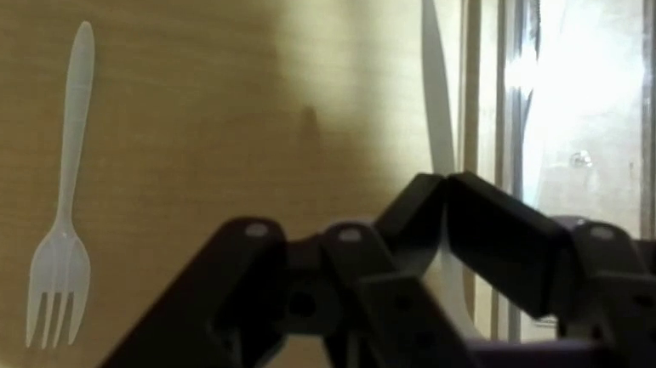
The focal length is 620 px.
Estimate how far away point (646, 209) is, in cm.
28.2
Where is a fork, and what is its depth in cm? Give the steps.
Pixel: (62, 246)
Edge pixels: (52, 348), (83, 22)
Apparent size = sqrt((83 - 52)^2 + (348 - 22)^2) = 327 px
Real size: about 15.2 cm
Depth = focal length * real size / apparent size = 620 * 15.2 / 327 = 28.8 cm
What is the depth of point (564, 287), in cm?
10.2
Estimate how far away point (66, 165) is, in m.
0.29
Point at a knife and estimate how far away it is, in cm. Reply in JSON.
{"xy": [438, 97], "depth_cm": 28.7}
